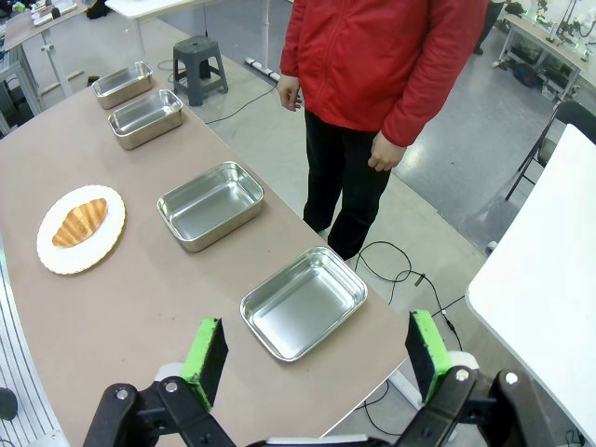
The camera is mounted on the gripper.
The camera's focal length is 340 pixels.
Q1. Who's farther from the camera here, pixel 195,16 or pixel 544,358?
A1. pixel 195,16

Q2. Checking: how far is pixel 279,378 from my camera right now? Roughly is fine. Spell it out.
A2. four hundred ninety-two millimetres

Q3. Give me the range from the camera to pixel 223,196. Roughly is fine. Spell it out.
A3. six hundred seventy-five millimetres

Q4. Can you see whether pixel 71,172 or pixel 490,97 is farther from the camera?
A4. pixel 490,97

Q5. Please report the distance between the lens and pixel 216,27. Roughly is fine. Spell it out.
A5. three thousand one hundred seventy-five millimetres

